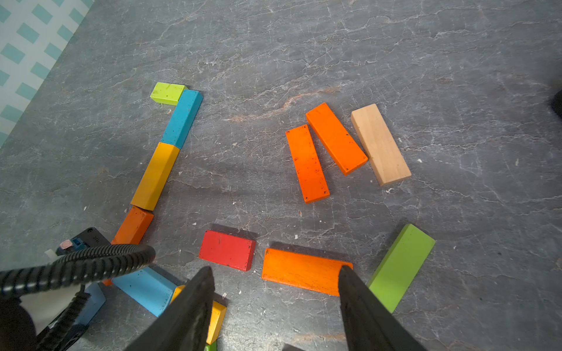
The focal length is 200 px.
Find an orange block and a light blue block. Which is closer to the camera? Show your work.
Orange block: pixel (346, 152), depth ≈ 22.8 cm
Light blue block: pixel (186, 110), depth ≈ 30.6 cm
Depths: 22.8 < 30.6
Answer: orange block
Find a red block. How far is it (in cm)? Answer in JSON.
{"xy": [229, 250], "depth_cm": 22.2}
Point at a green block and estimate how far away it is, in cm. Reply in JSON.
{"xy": [389, 283], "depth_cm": 18.1}
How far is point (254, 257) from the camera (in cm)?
22.8
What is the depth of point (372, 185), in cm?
22.5
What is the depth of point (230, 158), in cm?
27.8
